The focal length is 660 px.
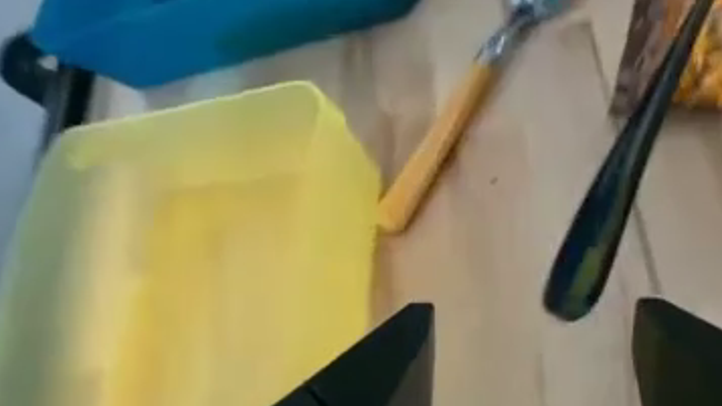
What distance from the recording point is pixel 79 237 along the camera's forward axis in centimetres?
41.5

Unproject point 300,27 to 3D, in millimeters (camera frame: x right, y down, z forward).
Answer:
(-34, -104, 401)

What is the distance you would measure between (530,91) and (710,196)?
0.105m

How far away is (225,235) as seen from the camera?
15.51 inches

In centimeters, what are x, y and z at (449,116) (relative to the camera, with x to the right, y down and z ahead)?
(4.5, -4.4, 32.9)

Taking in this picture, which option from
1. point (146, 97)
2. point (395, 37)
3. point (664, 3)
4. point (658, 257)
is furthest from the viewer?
point (146, 97)

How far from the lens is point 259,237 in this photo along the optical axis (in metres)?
0.379

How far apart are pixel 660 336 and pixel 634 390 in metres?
0.176

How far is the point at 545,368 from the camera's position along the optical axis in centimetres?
26.3

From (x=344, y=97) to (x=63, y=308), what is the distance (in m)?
0.203

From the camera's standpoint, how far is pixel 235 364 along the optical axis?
35.3 cm

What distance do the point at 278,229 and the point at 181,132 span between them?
71mm

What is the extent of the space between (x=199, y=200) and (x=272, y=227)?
0.063 m

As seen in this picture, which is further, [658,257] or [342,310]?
[342,310]

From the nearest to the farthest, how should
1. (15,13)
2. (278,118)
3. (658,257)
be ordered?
(658,257)
(278,118)
(15,13)

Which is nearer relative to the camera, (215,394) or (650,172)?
(650,172)

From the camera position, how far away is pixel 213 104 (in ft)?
1.100

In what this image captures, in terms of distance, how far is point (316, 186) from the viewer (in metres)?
0.296

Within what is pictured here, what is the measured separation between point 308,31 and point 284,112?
0.094 meters

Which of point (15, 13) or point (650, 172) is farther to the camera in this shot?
point (15, 13)

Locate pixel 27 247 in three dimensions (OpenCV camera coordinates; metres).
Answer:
(-0.175, 0.024, 0.383)

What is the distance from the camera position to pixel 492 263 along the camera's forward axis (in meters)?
0.295

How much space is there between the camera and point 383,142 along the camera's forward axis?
1.175 feet
